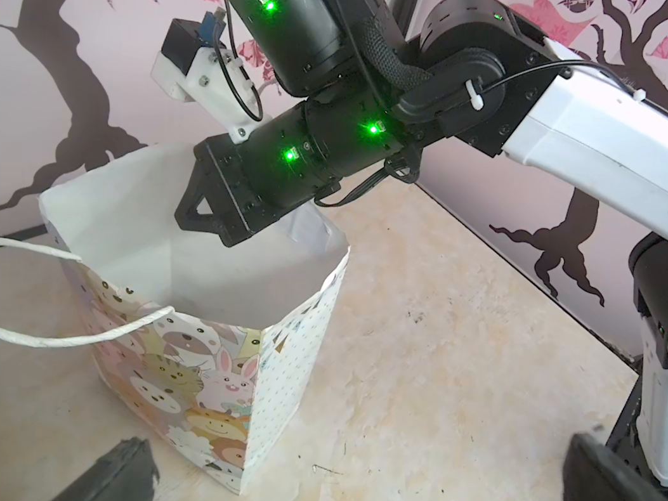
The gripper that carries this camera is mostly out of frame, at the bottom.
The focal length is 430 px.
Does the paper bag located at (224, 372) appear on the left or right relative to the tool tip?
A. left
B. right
A. left
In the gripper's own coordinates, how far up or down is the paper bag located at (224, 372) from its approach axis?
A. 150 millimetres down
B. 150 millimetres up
A. 150 millimetres down
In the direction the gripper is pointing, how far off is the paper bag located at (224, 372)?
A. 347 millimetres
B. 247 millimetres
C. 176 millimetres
C. 176 millimetres
